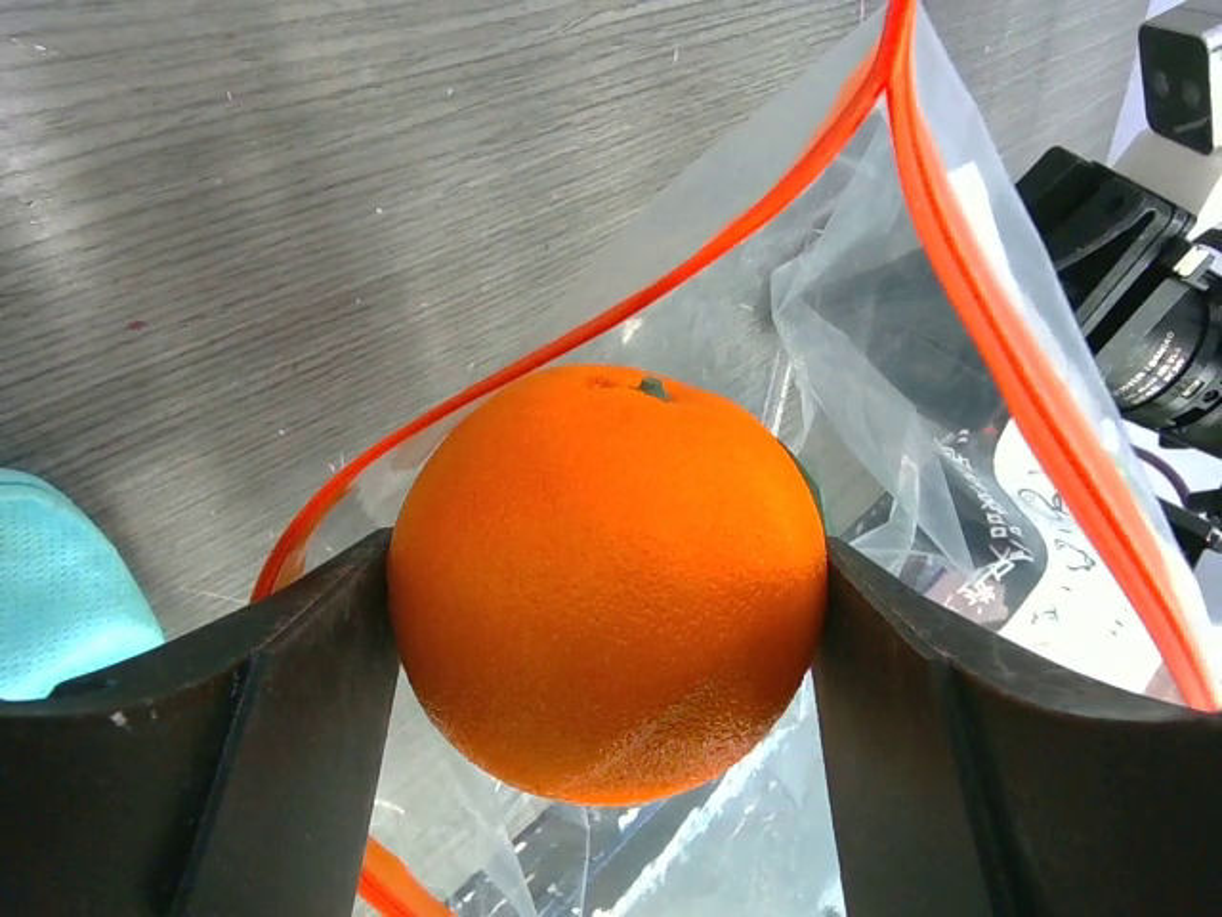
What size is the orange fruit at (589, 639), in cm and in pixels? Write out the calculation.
Real span ≈ 6.9 cm
Endpoints: (542, 796), (667, 380)
Span in pixels = √((667 − 542)² + (796 − 380)²) = 434 px
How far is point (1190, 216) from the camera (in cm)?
24.6
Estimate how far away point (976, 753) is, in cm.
7.3
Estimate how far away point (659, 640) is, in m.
0.10
